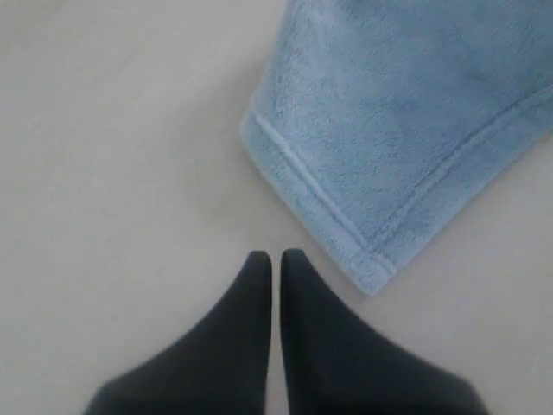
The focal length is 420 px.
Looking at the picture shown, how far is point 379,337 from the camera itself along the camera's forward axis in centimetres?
7.4

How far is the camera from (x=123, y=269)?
23.4 cm

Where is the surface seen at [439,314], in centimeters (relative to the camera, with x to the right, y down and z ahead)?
(8.4, 6.5, 22.0)

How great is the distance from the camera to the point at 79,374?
22.1 centimetres

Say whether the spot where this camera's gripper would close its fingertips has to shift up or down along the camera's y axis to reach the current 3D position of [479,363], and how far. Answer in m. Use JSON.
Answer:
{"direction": "down", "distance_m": 0.056}

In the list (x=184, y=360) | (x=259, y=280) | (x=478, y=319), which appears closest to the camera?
(x=184, y=360)

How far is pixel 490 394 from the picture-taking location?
211mm

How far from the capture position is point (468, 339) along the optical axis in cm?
21.7

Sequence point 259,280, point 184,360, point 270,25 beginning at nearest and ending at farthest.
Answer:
1. point 184,360
2. point 259,280
3. point 270,25

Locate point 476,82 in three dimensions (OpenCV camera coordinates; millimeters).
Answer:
(112, -59, 238)

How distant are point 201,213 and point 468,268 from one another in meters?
0.146

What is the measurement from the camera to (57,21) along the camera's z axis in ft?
0.900

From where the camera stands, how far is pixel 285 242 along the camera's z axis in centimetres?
23.3

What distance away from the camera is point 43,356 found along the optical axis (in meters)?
0.224

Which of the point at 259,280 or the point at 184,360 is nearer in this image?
the point at 184,360

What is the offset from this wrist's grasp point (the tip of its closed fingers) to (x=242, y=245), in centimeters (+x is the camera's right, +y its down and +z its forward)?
(-2.0, 0.0, 11.4)

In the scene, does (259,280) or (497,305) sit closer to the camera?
(259,280)

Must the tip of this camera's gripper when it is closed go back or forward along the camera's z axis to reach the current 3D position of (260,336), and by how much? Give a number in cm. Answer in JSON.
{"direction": "back", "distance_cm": 4.5}

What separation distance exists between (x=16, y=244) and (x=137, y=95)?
10.8 cm

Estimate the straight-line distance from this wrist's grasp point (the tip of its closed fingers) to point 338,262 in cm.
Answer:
11.3

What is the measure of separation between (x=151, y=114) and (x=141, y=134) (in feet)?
0.045

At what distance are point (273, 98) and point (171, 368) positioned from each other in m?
0.199

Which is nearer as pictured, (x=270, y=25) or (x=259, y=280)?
(x=259, y=280)

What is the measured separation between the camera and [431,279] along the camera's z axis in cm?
22.4

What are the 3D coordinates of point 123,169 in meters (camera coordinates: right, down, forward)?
(-0.088, -0.011, 0.248)

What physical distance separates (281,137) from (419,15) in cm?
10.0
